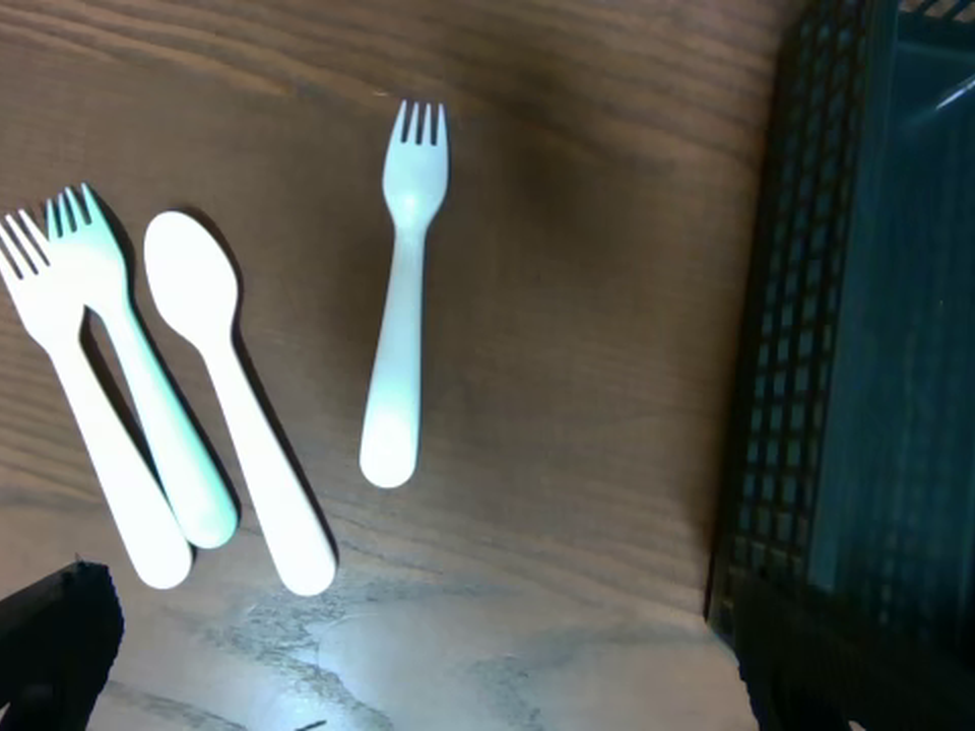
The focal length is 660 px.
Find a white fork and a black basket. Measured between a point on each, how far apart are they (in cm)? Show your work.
White fork: pixel (417, 163), depth ~ 26.8 cm
Black basket: pixel (890, 494), depth ~ 26.3 cm
Gap in the image plane ~ 23.3 cm
Depth gap = 26.8 - 26.3 = 0.5 cm
Straight-line distance = sqrt(gap in the image plane**2 + depth gap**2) = sqrt(23.3**2 + 0.5**2) = 23.3 cm
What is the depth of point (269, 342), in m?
0.27
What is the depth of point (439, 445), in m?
0.27
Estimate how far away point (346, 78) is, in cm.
28.2
